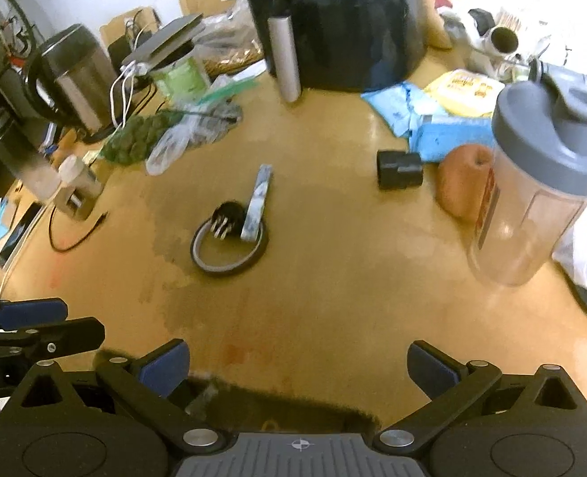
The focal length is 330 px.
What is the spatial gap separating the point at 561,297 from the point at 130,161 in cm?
63.2

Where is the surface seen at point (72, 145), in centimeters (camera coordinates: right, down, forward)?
(-54.2, -23.9, 67.2)

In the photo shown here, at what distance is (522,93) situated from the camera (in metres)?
0.15

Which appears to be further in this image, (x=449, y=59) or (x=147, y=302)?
(x=449, y=59)

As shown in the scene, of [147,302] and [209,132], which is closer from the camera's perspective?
[147,302]

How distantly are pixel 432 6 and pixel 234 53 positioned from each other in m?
0.41

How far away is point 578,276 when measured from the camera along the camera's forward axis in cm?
21.0

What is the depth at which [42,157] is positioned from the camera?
53.6cm

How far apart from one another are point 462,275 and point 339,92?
35.1 centimetres

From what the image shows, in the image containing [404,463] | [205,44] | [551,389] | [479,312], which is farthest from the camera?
[205,44]

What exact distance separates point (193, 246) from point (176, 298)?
0.06 m

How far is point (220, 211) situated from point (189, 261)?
2.66 inches

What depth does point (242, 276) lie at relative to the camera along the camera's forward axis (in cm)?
34.0

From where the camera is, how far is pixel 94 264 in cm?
41.0

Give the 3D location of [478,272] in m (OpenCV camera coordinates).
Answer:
(0.175, 0.030, 0.281)

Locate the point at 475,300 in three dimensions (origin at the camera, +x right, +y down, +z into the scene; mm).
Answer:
(166, 54, 268)

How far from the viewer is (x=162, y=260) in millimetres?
380

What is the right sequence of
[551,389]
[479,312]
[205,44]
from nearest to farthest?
1. [551,389]
2. [479,312]
3. [205,44]

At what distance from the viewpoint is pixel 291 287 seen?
32.1cm

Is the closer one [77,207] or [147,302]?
[147,302]

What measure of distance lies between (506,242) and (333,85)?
1.236 ft

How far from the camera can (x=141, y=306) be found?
35.0 centimetres

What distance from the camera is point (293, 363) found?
277 mm
